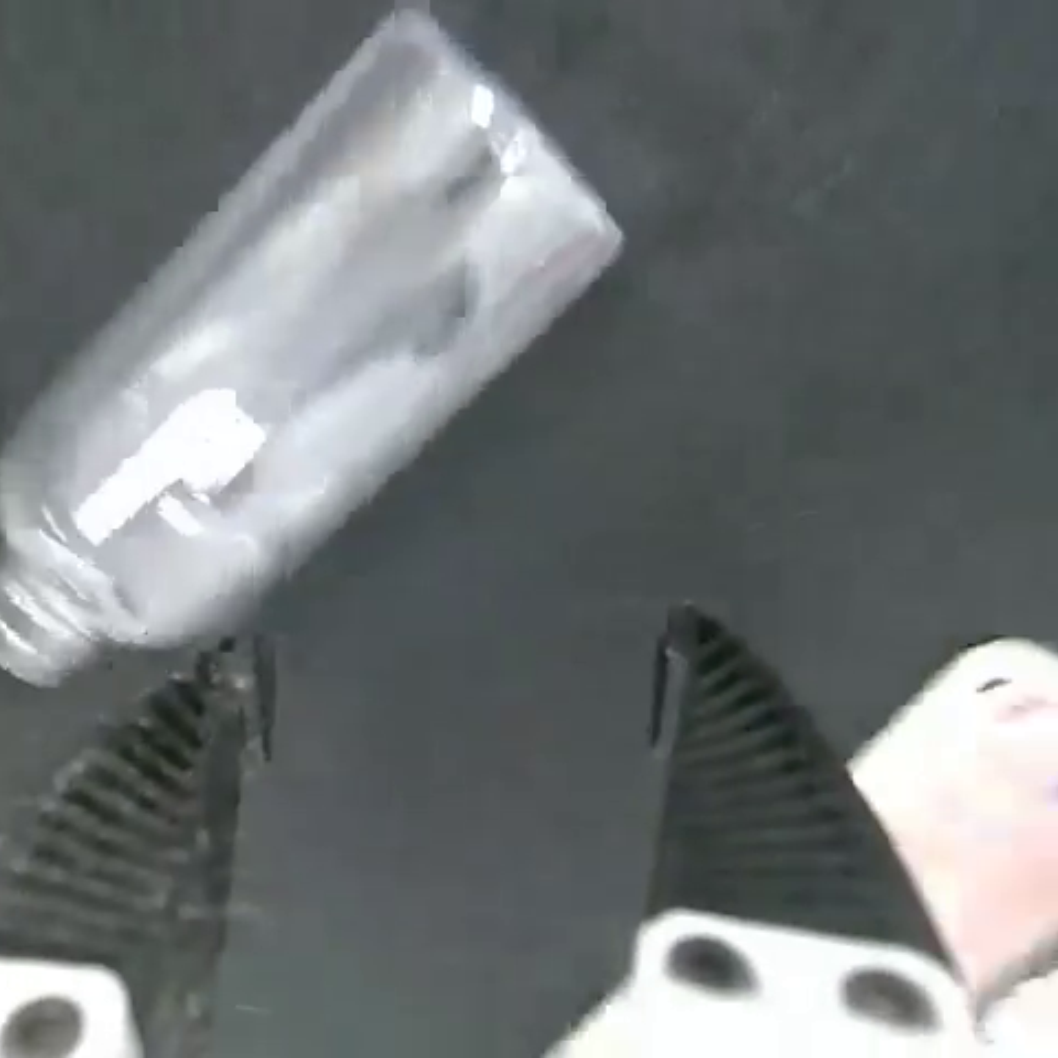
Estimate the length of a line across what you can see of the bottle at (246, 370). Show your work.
True span ≈ 5.0 cm
Edge pixels: (154, 278), (370, 495)
Span in the image = √((370 − 154)² + (495 − 278)²) = 306 px
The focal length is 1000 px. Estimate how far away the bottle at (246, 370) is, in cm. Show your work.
Depth = focal length × true span ÷ span in the image = 1000 × 5.0 ÷ 306 = 16.3 cm
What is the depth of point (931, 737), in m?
0.210
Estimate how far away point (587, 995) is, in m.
0.238
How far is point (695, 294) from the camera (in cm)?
16.5
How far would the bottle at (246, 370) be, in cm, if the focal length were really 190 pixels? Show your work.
Depth = focal length × true span ÷ span in the image = 190 × 5.0 ÷ 306 = 3.1 cm
